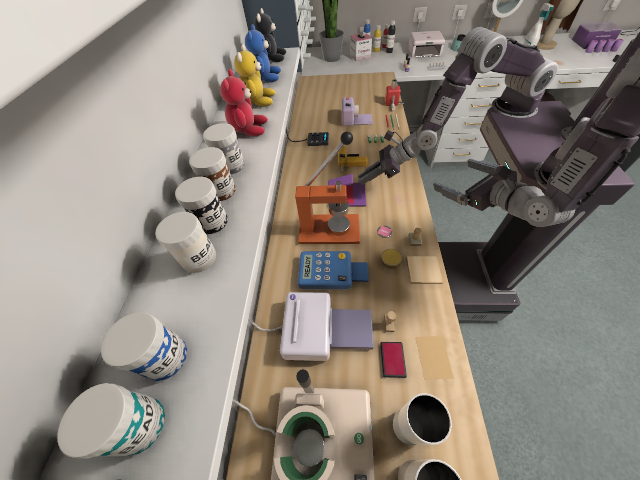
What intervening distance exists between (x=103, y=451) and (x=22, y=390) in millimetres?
102

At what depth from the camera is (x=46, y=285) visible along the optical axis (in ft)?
0.881

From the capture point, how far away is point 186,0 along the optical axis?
0.517 meters

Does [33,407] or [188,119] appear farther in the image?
[188,119]

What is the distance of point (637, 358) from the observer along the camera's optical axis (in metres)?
1.453

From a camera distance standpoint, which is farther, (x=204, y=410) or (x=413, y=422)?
(x=413, y=422)

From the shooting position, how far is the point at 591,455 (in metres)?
1.238

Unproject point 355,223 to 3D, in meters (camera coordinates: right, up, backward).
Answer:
(0.130, 0.060, -1.042)

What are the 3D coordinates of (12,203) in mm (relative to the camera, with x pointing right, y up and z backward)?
(-260, 31, -241)

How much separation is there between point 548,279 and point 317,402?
5.901ft

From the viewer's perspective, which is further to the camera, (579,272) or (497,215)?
(497,215)

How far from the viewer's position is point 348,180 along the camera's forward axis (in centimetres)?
107.9

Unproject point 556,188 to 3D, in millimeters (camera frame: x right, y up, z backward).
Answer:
(460, 100, -554)

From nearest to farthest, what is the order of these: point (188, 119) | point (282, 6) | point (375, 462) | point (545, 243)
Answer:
point (188, 119) → point (375, 462) → point (282, 6) → point (545, 243)

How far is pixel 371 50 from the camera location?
2.087 metres

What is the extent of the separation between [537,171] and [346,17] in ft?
6.307

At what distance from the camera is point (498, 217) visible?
6.730ft

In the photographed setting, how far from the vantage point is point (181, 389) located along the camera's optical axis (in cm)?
29.8

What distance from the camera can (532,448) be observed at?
126.5cm

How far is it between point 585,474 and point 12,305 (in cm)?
192.3

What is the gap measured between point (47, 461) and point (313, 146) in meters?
1.299

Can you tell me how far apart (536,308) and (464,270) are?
52.5cm

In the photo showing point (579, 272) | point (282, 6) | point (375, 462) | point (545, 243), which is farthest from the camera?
point (579, 272)
